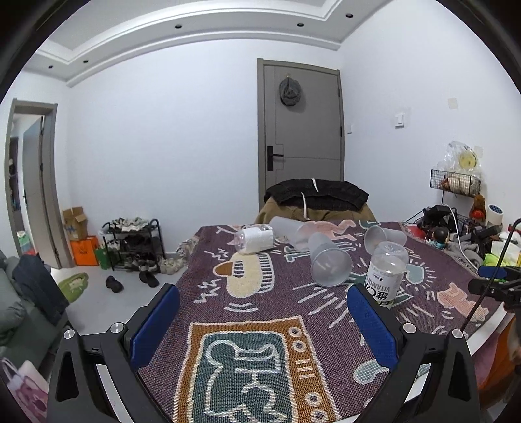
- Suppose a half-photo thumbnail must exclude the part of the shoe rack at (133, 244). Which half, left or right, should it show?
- right
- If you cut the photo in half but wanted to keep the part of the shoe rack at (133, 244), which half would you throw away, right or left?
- right
